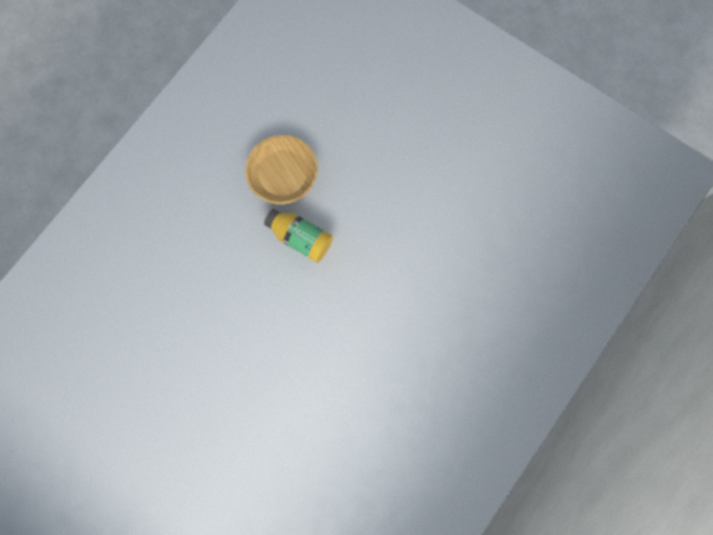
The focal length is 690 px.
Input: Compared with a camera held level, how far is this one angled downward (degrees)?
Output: 78
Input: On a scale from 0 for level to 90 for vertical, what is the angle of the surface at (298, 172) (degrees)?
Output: 1
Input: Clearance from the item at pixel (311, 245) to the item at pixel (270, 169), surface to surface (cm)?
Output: 0.9
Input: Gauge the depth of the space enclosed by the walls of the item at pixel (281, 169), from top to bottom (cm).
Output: 1.8
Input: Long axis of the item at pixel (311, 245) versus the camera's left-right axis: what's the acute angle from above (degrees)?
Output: 31
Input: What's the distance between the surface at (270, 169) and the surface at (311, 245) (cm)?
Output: 16.0
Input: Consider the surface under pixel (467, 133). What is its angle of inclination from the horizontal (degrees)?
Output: 0
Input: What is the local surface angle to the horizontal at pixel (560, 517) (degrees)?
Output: 90
